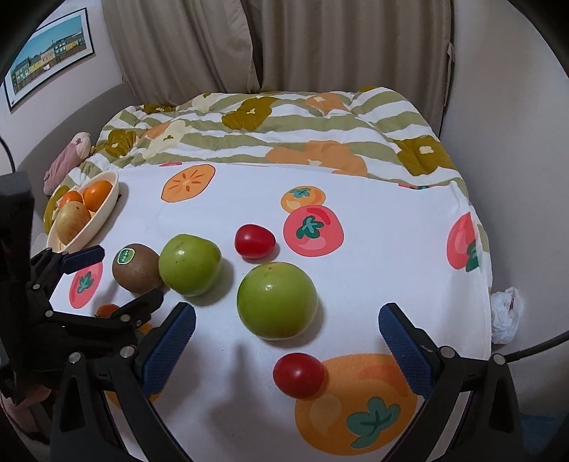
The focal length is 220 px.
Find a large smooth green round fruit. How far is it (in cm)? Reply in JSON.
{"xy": [277, 297], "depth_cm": 12.4}
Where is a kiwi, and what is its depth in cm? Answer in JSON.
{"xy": [135, 265], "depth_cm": 16.2}
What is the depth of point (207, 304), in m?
0.173
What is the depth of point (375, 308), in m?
0.157
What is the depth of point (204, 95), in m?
1.026
